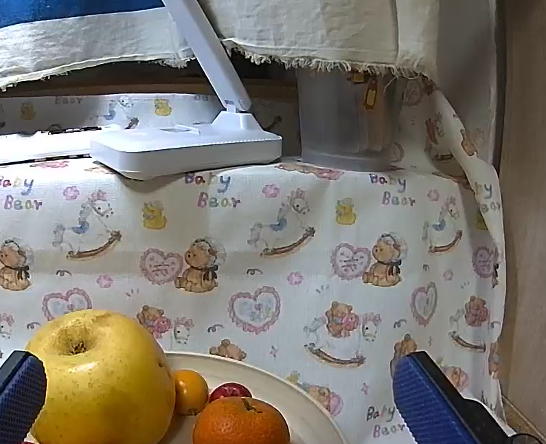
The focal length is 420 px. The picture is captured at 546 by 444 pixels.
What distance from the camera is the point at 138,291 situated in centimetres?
27.3

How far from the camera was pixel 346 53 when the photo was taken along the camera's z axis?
0.757 ft

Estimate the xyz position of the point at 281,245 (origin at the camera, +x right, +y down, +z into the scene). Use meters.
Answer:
(0.006, 0.016, 0.289)

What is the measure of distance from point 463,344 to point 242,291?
0.189 meters

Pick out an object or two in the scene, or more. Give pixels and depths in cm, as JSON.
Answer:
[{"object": "yellow apple", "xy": [104, 384], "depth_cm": 16.9}, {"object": "bear-print cloth", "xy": [118, 264], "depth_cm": 26.6}]

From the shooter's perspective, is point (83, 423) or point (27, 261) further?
point (27, 261)

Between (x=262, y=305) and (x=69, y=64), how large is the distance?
0.239 m

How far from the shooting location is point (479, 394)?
29.3 cm

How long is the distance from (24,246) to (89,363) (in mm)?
121

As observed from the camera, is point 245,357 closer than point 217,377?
No

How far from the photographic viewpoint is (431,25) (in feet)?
0.670

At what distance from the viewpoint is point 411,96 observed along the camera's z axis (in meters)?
0.345

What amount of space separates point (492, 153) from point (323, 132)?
147 mm

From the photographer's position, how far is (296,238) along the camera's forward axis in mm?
292

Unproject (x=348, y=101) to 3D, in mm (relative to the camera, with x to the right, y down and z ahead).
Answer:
(56, -87, 294)

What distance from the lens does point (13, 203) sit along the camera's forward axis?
0.241 meters

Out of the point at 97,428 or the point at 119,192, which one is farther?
the point at 119,192

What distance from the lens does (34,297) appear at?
0.840 feet
